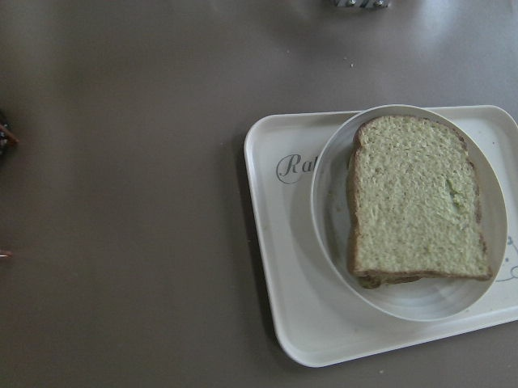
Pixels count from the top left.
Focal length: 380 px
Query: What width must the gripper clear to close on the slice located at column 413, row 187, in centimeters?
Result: About 11cm.
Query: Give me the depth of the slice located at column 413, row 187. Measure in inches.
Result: About 13in.
